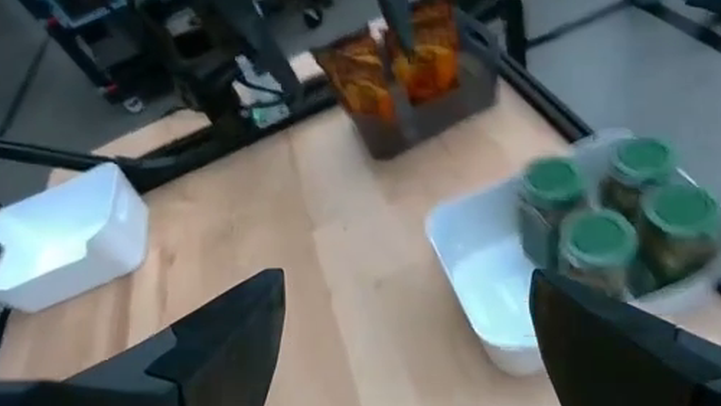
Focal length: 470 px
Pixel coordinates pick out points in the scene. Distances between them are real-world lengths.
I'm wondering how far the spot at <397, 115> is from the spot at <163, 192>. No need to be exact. 371 millimeters
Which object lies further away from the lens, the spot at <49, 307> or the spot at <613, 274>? The spot at <49, 307>
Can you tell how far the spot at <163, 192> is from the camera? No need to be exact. 683 millimeters
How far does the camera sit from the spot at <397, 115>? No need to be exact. 533 millimeters
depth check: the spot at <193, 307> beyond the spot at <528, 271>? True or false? True
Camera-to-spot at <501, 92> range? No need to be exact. 591 millimeters
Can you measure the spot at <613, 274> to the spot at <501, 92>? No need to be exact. 345 millimeters
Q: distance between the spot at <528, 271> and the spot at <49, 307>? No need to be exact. 585 millimeters
